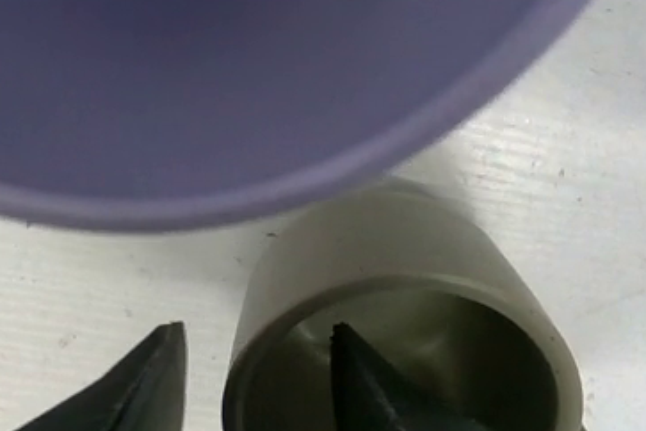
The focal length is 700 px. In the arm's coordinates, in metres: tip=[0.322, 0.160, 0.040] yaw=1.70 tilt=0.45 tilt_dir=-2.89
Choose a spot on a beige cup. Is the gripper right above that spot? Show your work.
Beige cup: at (383, 260)
Spot straight below the gripper: (255, 324)
Offset right in the picture ≈ 0.023 m
Offset up in the picture ≈ 0.024 m
Picture right, in the arm's axes = (cos(yaw), sin(yaw)) = (cos(1.70), sin(1.70)) = (-0.129, 0.992)
Picture up, in the arm's axes = (-sin(yaw), cos(yaw)) = (-0.992, -0.129)
Move = offset right * picture right + offset up * picture up = 0.023 * (-0.129, 0.992) + 0.024 * (-0.992, -0.129) = (-0.027, 0.020) m
Goal = tip + move = (0.322, 0.160) + (-0.027, 0.020) = (0.295, 0.180) m
Length of the move = sqrt((-0.027)^2 + 0.020^2) = 0.034 m
Lined up (within 0.02 m)? 0.034 >= 0.02, so no
